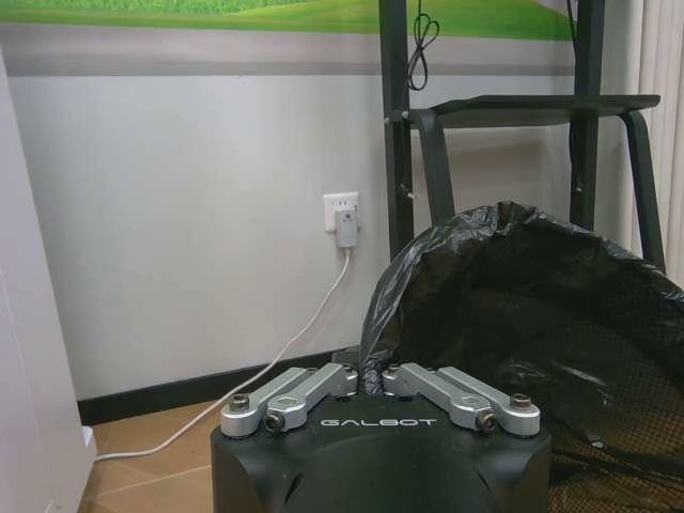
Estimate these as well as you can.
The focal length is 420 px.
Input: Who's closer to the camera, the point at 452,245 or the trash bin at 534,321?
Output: the point at 452,245
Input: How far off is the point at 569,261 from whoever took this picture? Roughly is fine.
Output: 26 cm
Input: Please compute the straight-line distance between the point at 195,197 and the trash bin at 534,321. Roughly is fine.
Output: 75 cm
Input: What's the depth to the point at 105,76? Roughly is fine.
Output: 77 cm
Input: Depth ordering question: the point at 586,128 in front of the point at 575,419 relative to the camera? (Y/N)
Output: N
